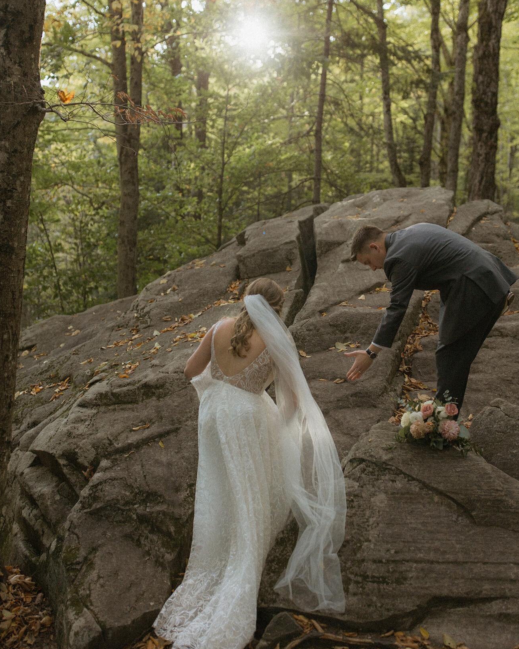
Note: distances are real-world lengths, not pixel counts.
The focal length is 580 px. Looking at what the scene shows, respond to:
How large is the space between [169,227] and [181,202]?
2.34 feet

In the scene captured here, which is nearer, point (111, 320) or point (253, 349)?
point (253, 349)

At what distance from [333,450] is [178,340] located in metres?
4.01

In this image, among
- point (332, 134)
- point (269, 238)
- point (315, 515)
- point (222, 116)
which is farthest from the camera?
point (332, 134)

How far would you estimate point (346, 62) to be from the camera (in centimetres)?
1596

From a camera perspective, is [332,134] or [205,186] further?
[332,134]

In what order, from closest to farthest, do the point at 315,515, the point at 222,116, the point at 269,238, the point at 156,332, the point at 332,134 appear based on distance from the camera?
1. the point at 315,515
2. the point at 156,332
3. the point at 269,238
4. the point at 222,116
5. the point at 332,134

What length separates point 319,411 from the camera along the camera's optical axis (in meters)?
4.75

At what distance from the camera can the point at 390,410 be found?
6267mm

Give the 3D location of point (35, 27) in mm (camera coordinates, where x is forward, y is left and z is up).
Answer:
(4339, 1657, 2192)

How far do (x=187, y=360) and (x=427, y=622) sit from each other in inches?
151

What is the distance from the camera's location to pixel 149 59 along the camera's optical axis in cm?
1506

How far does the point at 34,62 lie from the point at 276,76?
10.8m

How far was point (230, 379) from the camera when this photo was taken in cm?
476

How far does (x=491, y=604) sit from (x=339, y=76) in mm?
18407

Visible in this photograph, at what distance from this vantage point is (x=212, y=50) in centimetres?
1471

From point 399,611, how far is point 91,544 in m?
2.56

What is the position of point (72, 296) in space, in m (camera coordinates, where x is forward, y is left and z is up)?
(15.61, 5.02, 0.76)

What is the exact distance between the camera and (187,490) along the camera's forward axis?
528cm

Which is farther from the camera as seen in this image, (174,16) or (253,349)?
(174,16)

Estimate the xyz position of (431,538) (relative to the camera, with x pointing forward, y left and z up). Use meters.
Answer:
(4.35, -1.31, -1.64)

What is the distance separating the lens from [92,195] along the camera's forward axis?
15.1 metres

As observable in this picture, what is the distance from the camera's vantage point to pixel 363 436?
17.3 feet
